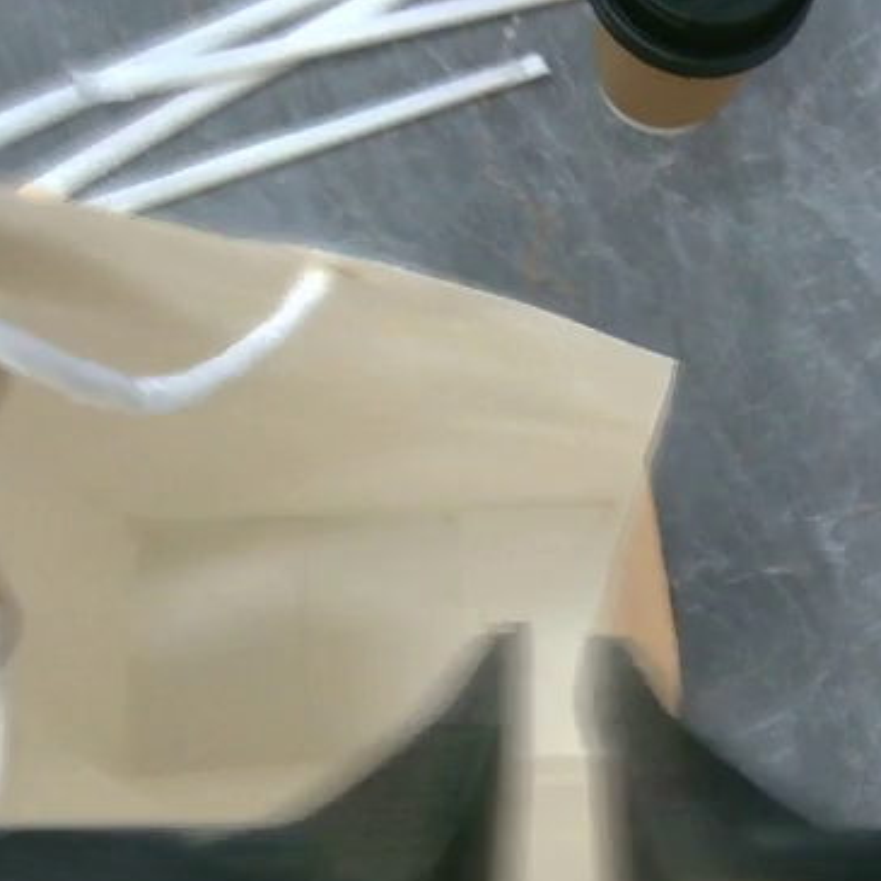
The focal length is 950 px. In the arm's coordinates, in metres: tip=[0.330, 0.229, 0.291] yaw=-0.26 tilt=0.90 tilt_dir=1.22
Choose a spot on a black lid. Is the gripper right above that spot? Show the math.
Black lid: pixel (701, 13)
Spot straight below the gripper: (493, 598)
Error right in the image ≈ 0.068 m
Error up in the image ≈ 0.207 m
Image right, in the arm's axes = (cos(yaw), sin(yaw)) = (cos(-0.26), sin(-0.26)) = (0.966, -0.257)
Image up, in the arm's axes = (-sin(yaw), cos(yaw)) = (0.257, 0.966)
Move = error right × image right + error up × image up = 0.068 × (0.966, -0.257) + 0.207 × (0.257, 0.966) = (0.119, 0.182) m
Target = tip + move = (0.330, 0.229) + (0.119, 0.182) = (0.449, 0.411) m
Distance to move = √(0.119² + 0.182²) = 0.217 m
Lined up (within 0.02 m)? 0.217 ≥ 0.02, so no
